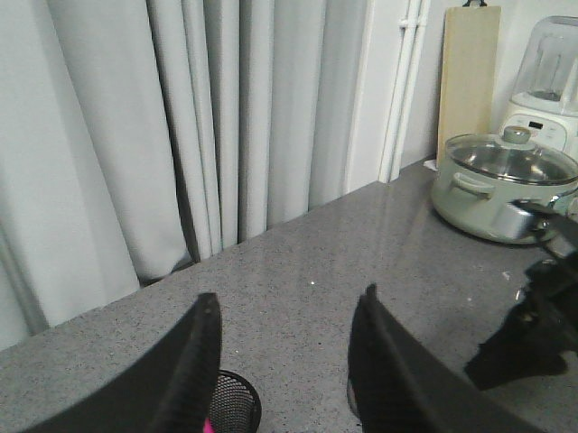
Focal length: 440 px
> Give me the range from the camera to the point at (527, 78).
The depth is 116.8 cm.
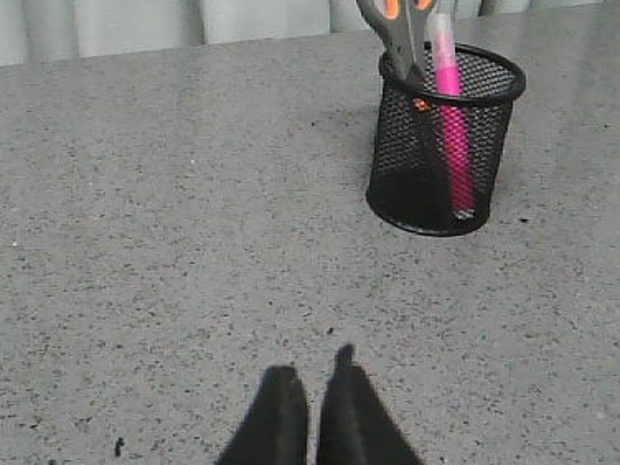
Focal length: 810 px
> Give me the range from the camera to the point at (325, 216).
The depth is 51.6 cm.
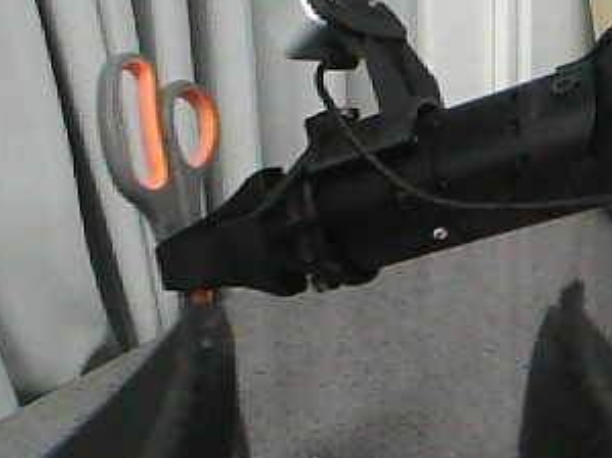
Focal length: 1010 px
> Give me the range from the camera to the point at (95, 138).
The depth is 79.4 cm.
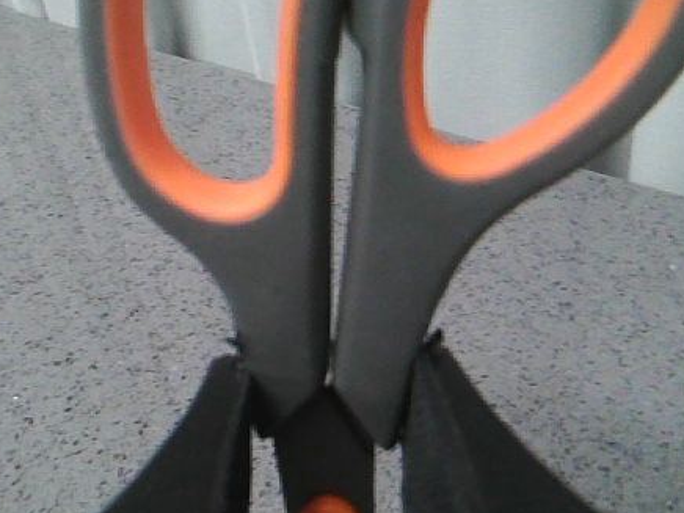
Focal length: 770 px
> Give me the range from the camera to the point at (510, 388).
The depth is 30.6 cm.
